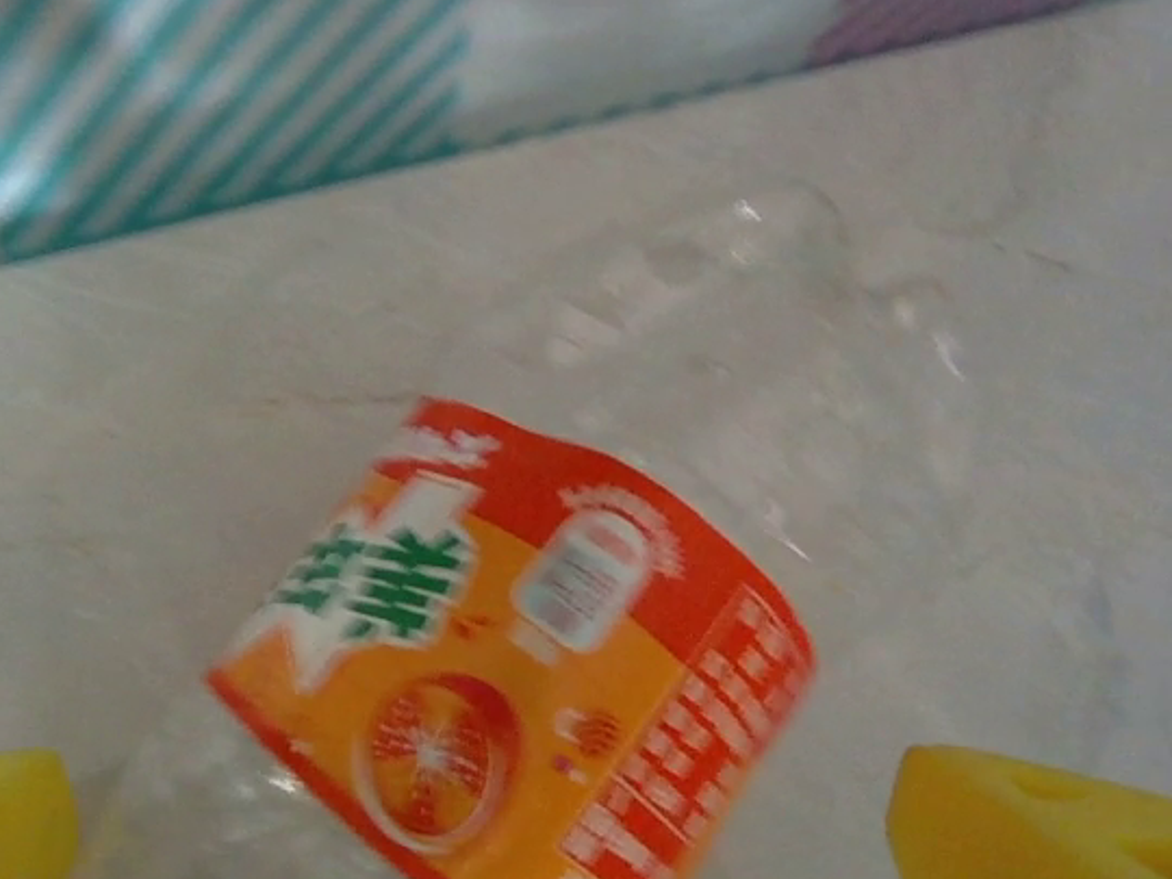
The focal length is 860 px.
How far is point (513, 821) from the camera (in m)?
0.072
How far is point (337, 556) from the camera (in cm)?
9.1
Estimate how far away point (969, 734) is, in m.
0.137
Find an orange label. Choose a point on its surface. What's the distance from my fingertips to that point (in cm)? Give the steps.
Where the fingertips would meet: pixel (481, 794), depth: about 9.3 cm
Orange label: pixel (526, 673), depth: about 7.7 cm
Ahead = object depth - fingertip depth = 7.7 - 9.3 = -1.6 cm
Right of the fingertips: about 0.4 cm
Down from the fingertips: about -1.7 cm
Distance = sqrt(ahead^2 + right^2 + down^2) = sqrt((-1.6)^2 + 0.4^2 + (-1.7)^2) = 2.4 cm
